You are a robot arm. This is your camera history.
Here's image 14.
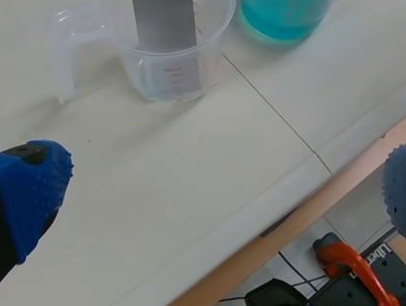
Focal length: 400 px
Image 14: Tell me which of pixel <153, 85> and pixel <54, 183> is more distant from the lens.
Pixel <153, 85>.

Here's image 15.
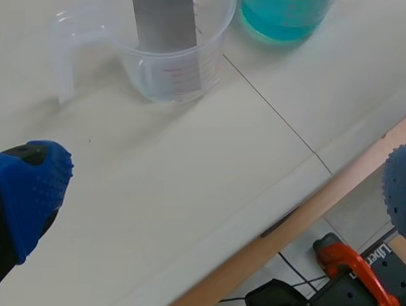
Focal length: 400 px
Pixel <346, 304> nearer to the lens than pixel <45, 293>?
No.

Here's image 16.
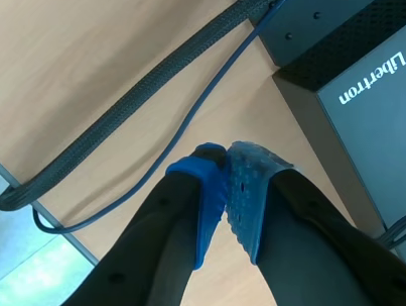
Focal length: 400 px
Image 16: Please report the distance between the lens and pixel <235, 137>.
Roughly 37 centimeters.

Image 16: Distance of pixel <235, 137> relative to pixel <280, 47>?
Roughly 9 centimeters.

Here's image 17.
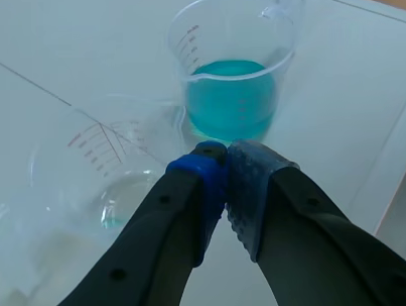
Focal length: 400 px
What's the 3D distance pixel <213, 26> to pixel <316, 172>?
Roughly 15 centimeters.

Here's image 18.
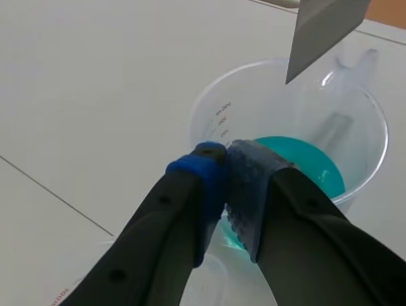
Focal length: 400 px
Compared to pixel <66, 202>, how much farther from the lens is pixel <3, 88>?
Roughly 7 centimeters.

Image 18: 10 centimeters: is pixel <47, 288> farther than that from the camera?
Yes.

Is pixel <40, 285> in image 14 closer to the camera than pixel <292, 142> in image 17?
Yes.

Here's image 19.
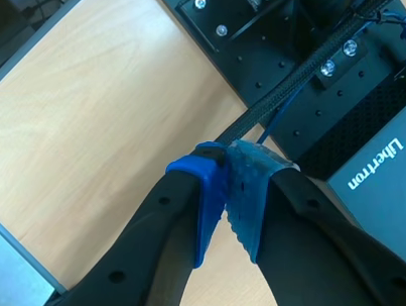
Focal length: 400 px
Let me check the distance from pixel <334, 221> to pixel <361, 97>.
Roughly 34 centimeters.

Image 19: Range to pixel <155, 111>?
Roughly 36 centimeters.

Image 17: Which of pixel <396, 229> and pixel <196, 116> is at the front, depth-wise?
Pixel <196, 116>.

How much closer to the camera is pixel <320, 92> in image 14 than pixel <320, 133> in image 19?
5 centimeters.

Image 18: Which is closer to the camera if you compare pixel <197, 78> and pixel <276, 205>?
Pixel <276, 205>.

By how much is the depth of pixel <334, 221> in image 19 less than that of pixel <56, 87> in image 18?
26 centimeters.

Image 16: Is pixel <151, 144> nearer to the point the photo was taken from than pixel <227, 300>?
Yes.

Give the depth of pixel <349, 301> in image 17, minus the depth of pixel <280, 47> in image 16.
-27 centimeters.

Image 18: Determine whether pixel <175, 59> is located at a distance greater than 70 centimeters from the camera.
No.

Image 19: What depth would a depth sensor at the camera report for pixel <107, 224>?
Roughly 36 centimeters.

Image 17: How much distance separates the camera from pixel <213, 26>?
Roughly 33 centimeters.

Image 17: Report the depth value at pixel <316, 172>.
Roughly 31 centimeters.

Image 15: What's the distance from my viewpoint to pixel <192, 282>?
Roughly 27 centimeters.

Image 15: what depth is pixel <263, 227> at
Roughly 29 centimeters.

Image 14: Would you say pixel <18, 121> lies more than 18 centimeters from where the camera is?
Yes.

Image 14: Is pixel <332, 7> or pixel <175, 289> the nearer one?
Pixel <175, 289>.

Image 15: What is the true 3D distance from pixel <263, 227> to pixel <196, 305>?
Roughly 24 centimeters.

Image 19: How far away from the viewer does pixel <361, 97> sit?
Roughly 40 centimeters.

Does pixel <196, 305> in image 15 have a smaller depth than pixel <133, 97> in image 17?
No.

